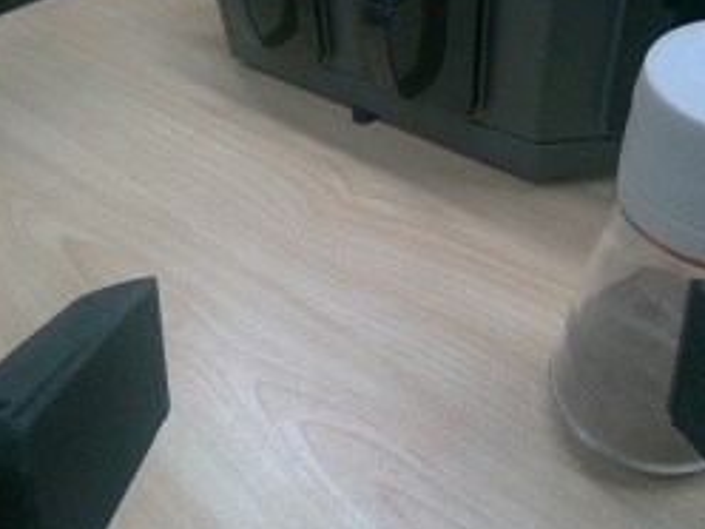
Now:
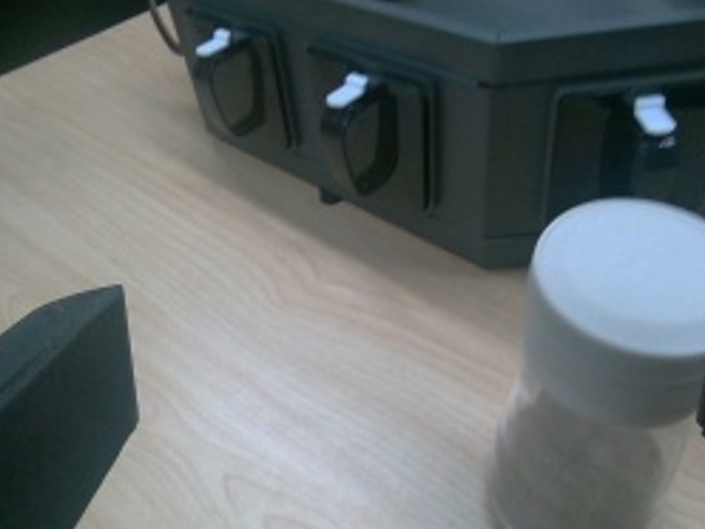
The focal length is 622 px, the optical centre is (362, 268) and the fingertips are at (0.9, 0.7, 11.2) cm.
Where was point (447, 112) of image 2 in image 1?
out of view
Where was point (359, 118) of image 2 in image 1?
[405, 5]
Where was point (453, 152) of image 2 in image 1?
[507, 42]
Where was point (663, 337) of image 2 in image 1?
out of view
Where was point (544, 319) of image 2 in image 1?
[660, 129]
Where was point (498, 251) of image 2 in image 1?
[551, 160]
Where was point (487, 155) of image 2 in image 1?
[547, 40]
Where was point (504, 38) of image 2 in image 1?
out of view
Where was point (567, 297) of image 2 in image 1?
[685, 105]
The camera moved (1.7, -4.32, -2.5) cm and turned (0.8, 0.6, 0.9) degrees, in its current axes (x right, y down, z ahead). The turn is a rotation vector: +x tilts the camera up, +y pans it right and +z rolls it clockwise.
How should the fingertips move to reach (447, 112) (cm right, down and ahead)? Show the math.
Match in image 1: out of view, so can't triangulate
Estimated depth ≈ 29.8 cm
Right of the camera = (x − centre x) × depth / focal length = (447 − 362) × 29.8 / 622 = 4.1 cm
Down from the camera = (y − centre y) × depth / focal length = (112 − 268) × 29.8 / 622 = -7.5 cm
From the fingertips = (right, down, depth) − fingertips = (4.1, -7.5, 29.8) − (0.9, 0.7, 11.2) = (3.2, -8.2, 18.6) cm
Would closing now pinch that exact spot? no
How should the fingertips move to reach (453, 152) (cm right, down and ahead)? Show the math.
Match in image 1: (507, 42)
Lens distortion: small
With the camera's turn undone = (507, 42) rotated by (-0.8, -0.6, -0.9) degrees = (496, 50)
Disparity in y = 50 − 152 = -102 px
Pixels from centre = 50 − 268 = -218 px
Depth = (focal length × move down − pixels from centre × move ahead) / disparity = (622 × (-4.32) − (-218) × (-2.5)) / (-102) = (-2687.04 − 545) / (-102) = -3232.04 / (-102) = 31.7 cm
Right of the camera = (x − centre x) × depth / focal length = (453 − 362) × 31.7 / 622 = 4.6 cm
Down from the camera = (y − centre y) × depth / focal length = (152 − 268) × 31.7 / 622 = -5.9 cm
From the fingertips = (right, down, depth) − fingertips = (4.6, -5.9, 31.7) − (0.9, 0.7, 11.2) = (3.7, -6.6, 20.5) cm
Would closing now pinch that exact spot? no
